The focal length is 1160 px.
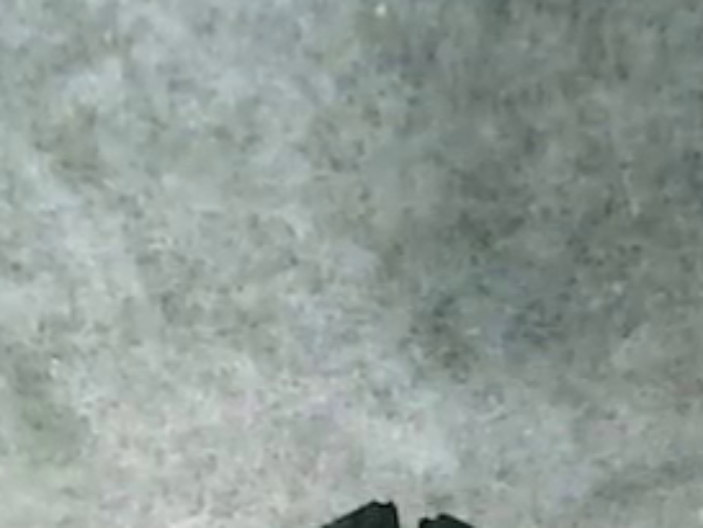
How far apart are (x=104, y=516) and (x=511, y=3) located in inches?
3.18

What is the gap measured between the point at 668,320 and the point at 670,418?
0.041ft

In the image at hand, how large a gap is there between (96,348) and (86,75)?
3.2 cm

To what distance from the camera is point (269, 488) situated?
0.477ft

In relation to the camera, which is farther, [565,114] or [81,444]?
[81,444]

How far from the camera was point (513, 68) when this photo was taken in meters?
0.13

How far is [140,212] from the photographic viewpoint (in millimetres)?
137

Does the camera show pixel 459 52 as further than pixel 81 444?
No

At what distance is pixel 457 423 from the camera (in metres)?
0.14

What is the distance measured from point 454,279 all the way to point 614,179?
22 millimetres

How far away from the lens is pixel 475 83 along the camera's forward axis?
0.13m

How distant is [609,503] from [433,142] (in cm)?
4.9

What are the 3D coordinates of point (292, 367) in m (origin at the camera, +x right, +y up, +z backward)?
(-0.007, -0.012, -0.140)

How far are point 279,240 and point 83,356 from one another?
2.9cm

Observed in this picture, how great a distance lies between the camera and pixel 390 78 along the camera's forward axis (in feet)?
0.42

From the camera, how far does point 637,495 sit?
0.451 ft

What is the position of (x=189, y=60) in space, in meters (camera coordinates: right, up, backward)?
(-0.017, 0.022, -0.131)

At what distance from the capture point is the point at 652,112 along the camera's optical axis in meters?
0.12

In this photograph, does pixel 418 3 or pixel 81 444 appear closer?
pixel 418 3

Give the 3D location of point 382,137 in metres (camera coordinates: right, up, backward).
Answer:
(0.003, 0.014, -0.130)

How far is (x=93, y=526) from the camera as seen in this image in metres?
0.15
